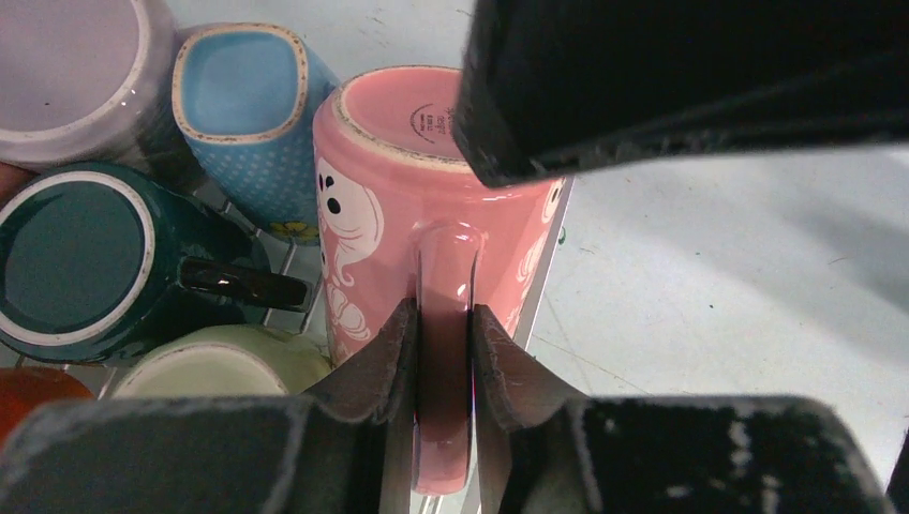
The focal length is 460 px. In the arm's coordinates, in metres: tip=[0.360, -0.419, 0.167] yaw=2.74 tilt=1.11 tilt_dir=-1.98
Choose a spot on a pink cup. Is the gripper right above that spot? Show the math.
Pink cup: at (375, 203)
Going straight down, the gripper lands at: (452, 313)
Error right in the image ~ -0.022 m
Error up in the image ~ 0.029 m
Image right, in the arm's axes = (cos(yaw), sin(yaw)) = (cos(2.74), sin(2.74)) = (-0.920, 0.391)
Image up, in the arm's axes = (-sin(yaw), cos(yaw)) = (-0.391, -0.920)
Move = error right * image right + error up * image up = -0.022 * (-0.920, 0.391) + 0.029 * (-0.391, -0.920) = (0.009, -0.035) m
Goal = tip + move = (0.360, -0.419) + (0.009, -0.035) = (0.369, -0.454) m
Distance to move = sqrt(0.009**2 + (-0.035)**2) = 0.036 m
Lined up (within 0.02 m)? 0.036 >= 0.02, so no
